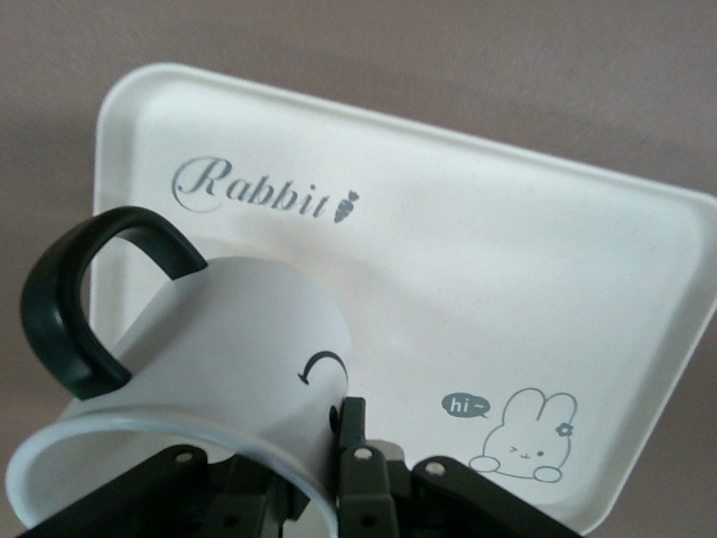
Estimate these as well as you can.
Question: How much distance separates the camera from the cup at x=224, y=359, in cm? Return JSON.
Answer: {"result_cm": 12.0}

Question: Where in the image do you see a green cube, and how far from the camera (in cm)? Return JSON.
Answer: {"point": null, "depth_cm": null}

